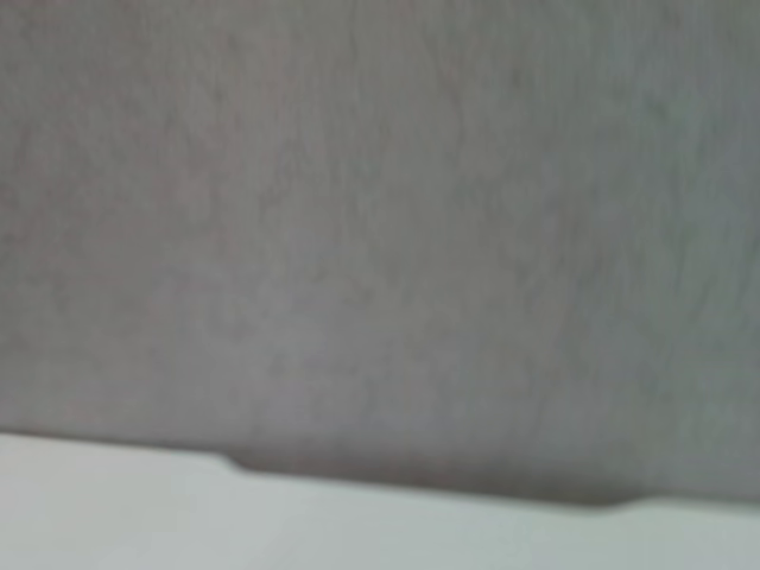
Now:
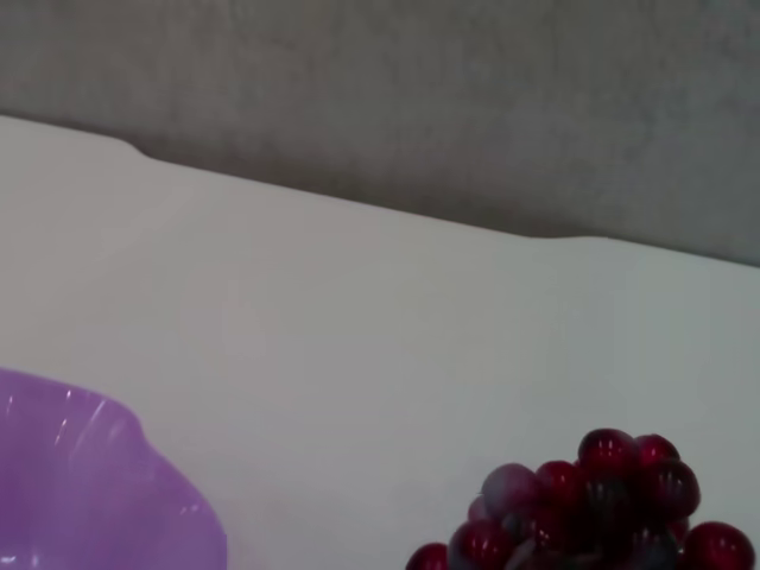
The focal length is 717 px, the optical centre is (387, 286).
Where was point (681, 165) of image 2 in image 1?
[698, 454]
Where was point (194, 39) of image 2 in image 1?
[259, 378]
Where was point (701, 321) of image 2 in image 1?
out of view
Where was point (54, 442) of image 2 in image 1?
out of view
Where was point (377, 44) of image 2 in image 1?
[414, 373]
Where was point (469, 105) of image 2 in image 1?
[500, 414]
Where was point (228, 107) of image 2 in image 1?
[290, 429]
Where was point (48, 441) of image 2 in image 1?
out of view
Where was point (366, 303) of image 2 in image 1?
out of view
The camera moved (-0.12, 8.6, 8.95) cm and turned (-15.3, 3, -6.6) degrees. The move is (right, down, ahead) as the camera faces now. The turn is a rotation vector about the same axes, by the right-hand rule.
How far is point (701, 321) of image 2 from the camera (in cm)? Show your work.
In image 1: out of view, so can't triangulate
Depth ≈ 46.1 cm
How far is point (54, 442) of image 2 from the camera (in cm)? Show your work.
In image 1: out of view, so can't triangulate
Depth ≈ 25.9 cm
